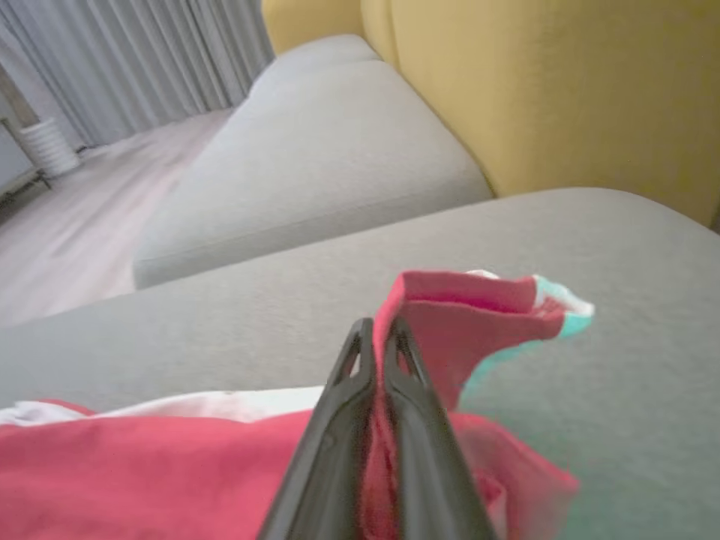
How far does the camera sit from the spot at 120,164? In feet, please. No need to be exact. 9
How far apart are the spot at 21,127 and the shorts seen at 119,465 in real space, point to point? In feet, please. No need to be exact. 12
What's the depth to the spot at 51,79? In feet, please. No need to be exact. 10
